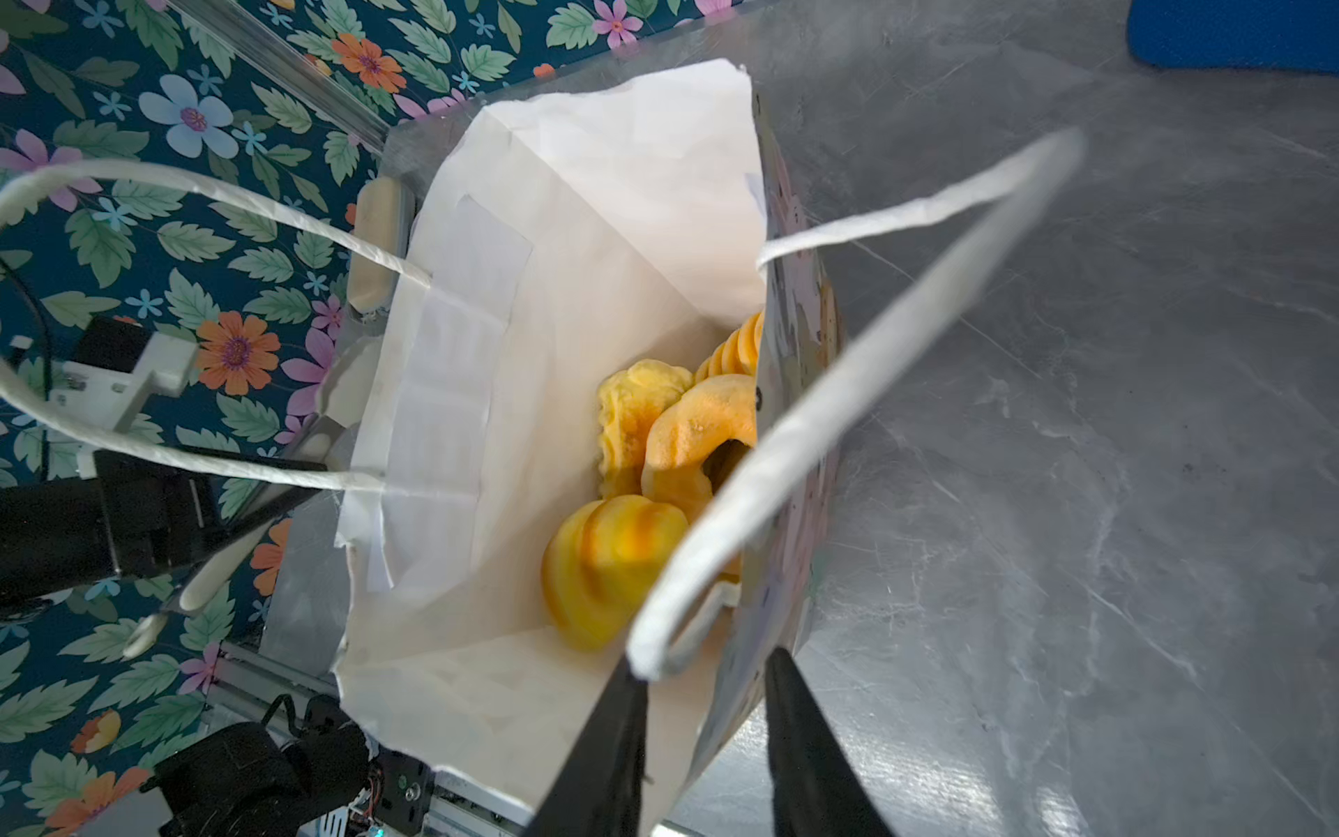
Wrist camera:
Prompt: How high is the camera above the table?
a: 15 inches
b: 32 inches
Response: a

